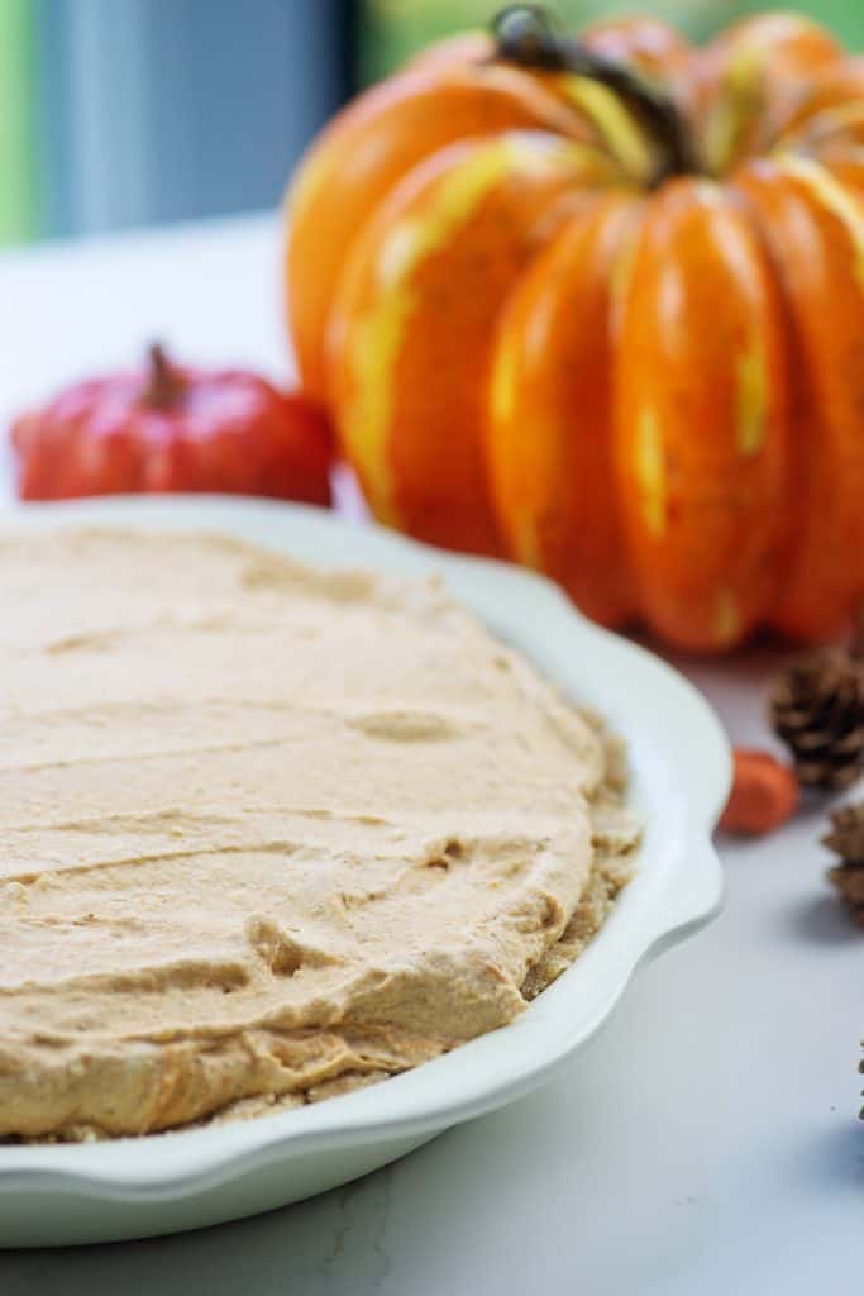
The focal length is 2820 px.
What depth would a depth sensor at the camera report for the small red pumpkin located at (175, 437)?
80.2 cm
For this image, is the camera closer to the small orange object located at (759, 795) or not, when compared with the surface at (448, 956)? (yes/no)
No
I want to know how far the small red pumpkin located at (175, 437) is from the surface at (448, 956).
28.1 cm
